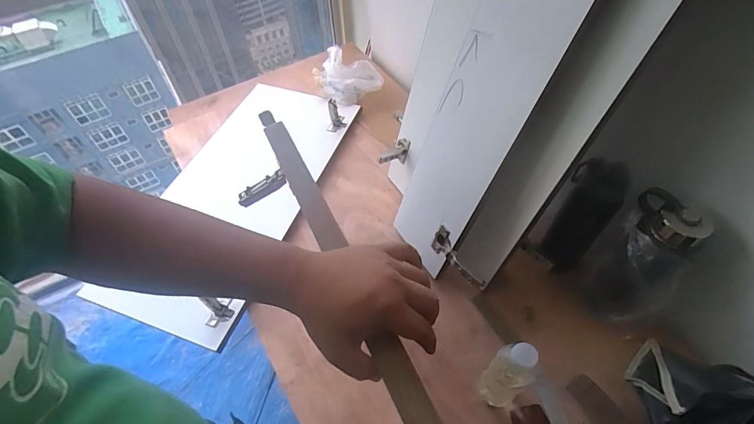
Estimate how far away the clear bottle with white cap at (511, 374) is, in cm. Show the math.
Edge pixels: (483, 399), (535, 348)
True size ≈ 10.7 cm
Size in pixels = √((535 − 483)² + (399 − 348)²) = 73 px
Focal length ≈ 400 px
Depth = focal length × true size ÷ size in pixels = 400 × 10.7 ÷ 73 = 58.6 cm
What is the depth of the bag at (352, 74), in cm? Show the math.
Edge pixels: (327, 49), (381, 88)
True size ≈ 18.2 cm
Size in pixels = √((381 − 327)² + (88 − 49)²) = 67 px
Depth = focal length × true size ÷ size in pixels = 400 × 18.2 ÷ 67 = 108.7 cm
